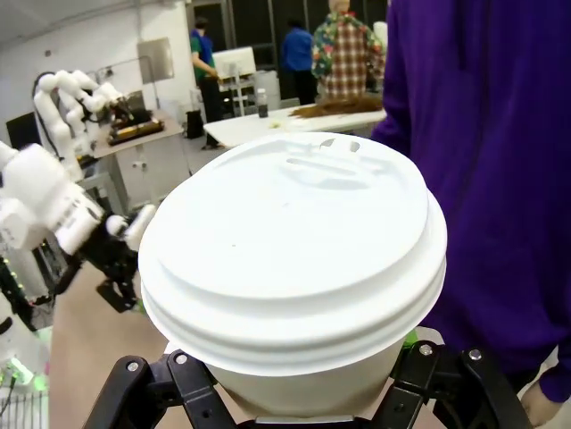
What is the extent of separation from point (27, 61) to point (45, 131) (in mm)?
4566

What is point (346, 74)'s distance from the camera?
2.280 metres

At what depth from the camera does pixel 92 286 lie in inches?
28.07

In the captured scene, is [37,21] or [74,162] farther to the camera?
[37,21]

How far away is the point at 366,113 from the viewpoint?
1855mm

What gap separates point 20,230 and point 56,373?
0.308 m

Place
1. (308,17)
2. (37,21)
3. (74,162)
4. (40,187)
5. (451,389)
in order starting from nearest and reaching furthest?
(451,389), (40,187), (74,162), (37,21), (308,17)

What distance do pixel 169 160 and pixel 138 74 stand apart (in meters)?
2.467

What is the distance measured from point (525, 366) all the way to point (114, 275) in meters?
0.605

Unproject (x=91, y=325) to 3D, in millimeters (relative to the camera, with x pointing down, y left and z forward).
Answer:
(225, 423, 600)

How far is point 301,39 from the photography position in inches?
155.02

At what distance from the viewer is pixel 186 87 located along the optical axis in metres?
5.640

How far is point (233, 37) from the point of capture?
549.7cm

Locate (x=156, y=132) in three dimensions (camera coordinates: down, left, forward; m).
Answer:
(-0.575, 0.826, 1.935)

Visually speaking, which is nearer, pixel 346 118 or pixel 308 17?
pixel 346 118

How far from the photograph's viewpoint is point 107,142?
1898 mm

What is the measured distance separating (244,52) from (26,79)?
4.103 metres

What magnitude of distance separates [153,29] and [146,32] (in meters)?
0.131

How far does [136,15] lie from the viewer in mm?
4629

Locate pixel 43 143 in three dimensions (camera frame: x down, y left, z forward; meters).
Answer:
(-0.669, 2.055, 2.172)

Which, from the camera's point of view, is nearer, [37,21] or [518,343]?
[518,343]

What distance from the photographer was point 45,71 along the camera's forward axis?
428.0 centimetres

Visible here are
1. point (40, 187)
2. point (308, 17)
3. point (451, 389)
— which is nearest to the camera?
point (451, 389)
